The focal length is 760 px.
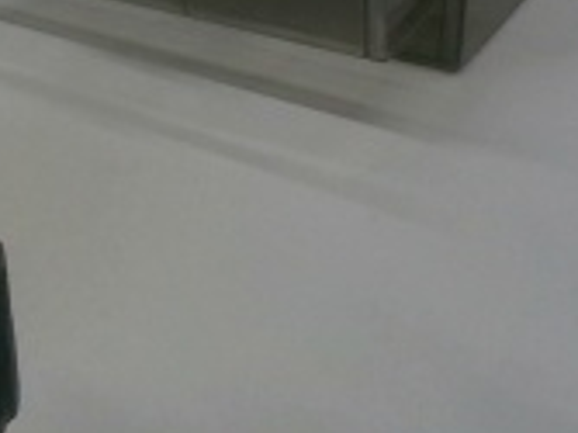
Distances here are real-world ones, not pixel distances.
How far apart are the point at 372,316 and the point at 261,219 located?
0.052 m

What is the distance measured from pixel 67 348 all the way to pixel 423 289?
0.321 feet

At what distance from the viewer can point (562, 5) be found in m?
0.336

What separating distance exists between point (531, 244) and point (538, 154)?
0.150 ft

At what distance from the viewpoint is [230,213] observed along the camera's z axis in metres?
0.238

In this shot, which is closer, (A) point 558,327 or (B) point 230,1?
(A) point 558,327

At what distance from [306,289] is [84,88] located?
0.475 feet

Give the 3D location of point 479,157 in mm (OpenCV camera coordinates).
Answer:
(64, -20, 252)

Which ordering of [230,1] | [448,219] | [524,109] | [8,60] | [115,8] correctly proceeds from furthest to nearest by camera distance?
[115,8], [8,60], [524,109], [230,1], [448,219]

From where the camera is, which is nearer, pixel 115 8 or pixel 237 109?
pixel 237 109

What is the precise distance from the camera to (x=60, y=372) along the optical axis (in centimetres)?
19.5

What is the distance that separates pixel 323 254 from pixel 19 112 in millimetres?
144

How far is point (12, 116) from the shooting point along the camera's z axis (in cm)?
29.0

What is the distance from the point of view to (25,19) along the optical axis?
1.163 ft

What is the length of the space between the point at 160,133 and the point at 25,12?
0.134 meters

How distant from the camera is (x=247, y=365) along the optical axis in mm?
192

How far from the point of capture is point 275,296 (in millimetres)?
210

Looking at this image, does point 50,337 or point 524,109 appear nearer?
point 50,337

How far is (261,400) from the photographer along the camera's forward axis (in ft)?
0.604

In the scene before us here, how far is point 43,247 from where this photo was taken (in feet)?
0.759

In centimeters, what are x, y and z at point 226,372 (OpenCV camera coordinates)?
(-1.6, 4.0, 19.1)

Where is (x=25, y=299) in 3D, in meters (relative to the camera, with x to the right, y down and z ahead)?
(-0.075, 0.024, 0.215)

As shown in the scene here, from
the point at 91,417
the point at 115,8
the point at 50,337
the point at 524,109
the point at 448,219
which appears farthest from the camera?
the point at 115,8
